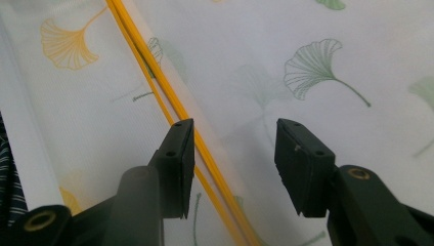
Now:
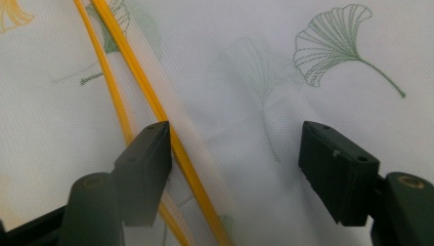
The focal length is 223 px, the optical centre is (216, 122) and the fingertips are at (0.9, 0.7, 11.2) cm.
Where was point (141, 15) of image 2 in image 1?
[171, 51]
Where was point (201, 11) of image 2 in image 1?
[214, 46]
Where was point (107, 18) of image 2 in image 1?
[146, 54]
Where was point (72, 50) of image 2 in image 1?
[124, 79]
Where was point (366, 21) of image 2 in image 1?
[338, 50]
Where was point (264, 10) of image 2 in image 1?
[261, 45]
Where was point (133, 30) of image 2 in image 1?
[165, 61]
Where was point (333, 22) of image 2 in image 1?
[312, 52]
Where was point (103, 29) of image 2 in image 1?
[144, 62]
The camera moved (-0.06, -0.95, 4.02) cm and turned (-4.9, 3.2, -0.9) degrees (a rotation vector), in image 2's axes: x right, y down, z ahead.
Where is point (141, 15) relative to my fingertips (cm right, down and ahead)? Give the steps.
Match in image 1: (171, 51)
Lens distortion: small
Corrected for the turn = (171, 51) rotated by (4.9, -3.2, 0.9) degrees = (158, 27)
Disparity in x = 158 - 141 = 17 px
Pixels from centre = 158 - 216 = -58 px
Depth = (focal length * move right - pixels from centre * move ahead) / disparity = (223 * (-0.06) - (-58) * 4.02) / 17 = (-13.38 - (-233.16)) / 17 = 219.78 / 17 = 12.9 cm
Right of the camera = (x - centre x) * depth / focal length = (141 - 216) * 12.9 / 223 = -4.3 cm
Down from the camera = (y - centre y) * depth / focal length = (15 - 122) * 12.9 / 223 = -6.2 cm
Offset = (right, down, depth) - fingertips = (-4.3, -6.2, 12.9) - (0.9, 0.7, 11.2) = (-5.2, -6.9, 1.7) cm
Would closing now pinch that exact spot? no
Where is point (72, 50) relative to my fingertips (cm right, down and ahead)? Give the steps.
Match in image 1: (124, 79)
Lens distortion: small
Corrected for the turn = (124, 79) rotated by (4.9, -3.2, 0.9) degrees = (108, 56)
Disparity in x = 108 - 72 = 36 px
Pixels from centre = 108 - 216 = -108 px
Depth = (focal length * move right - pixels from centre * move ahead) / disparity = (223 * (-0.06) - (-108) * 4.02) / 36 = (-13.38 - (-434.16)) / 36 = 420.78 / 36 = 11.7 cm
Right of the camera = (x - centre x) * depth / focal length = (72 - 216) * 11.7 / 223 = -7.6 cm
Down from the camera = (y - centre y) * depth / focal length = (50 - 122) * 11.7 / 223 = -3.8 cm
Offset = (right, down, depth) - fingertips = (-7.6, -3.8, 11.7) - (0.9, 0.7, 11.2) = (-8.5, -4.5, 0.5) cm
Would closing now pinch that exact spot? no
